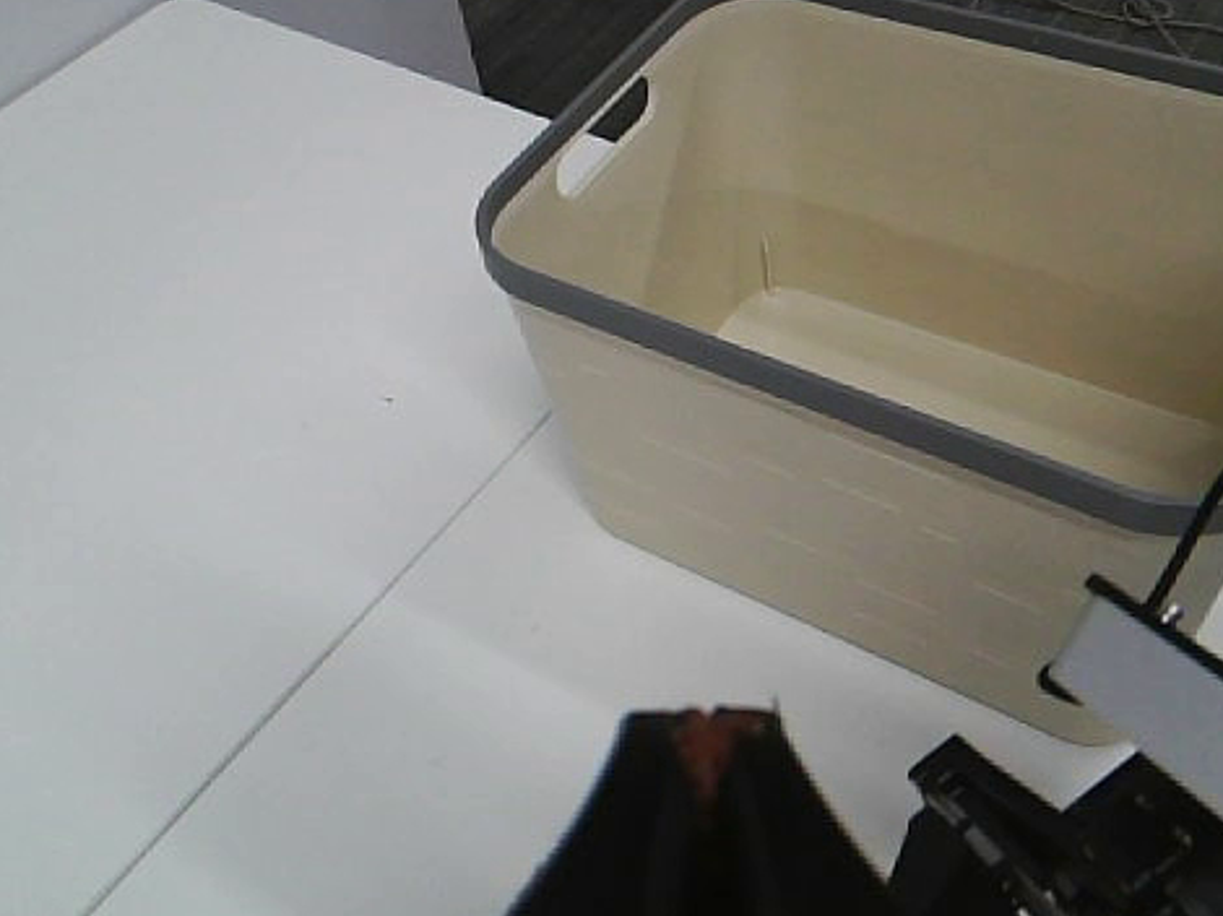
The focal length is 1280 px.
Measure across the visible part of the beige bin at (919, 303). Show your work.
Real size ≈ 30.8 cm
Edges: (768, 600), (1029, 27)
Size in the image = √((1029 − 768)² + (600 − 27)²) = 630 px
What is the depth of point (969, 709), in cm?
62.6
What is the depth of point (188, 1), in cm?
112.3
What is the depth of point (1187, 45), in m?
2.119
